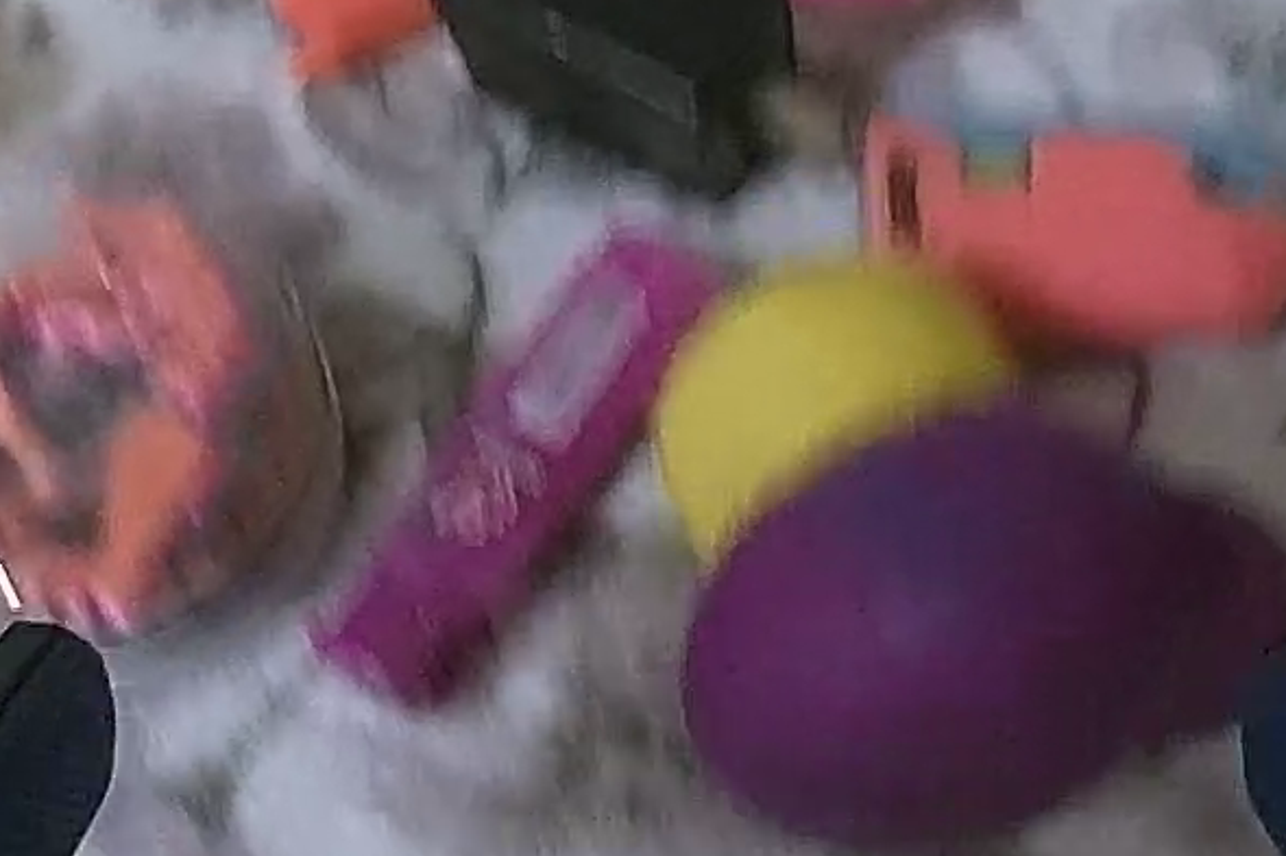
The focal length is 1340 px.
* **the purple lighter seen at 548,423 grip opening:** 21 mm
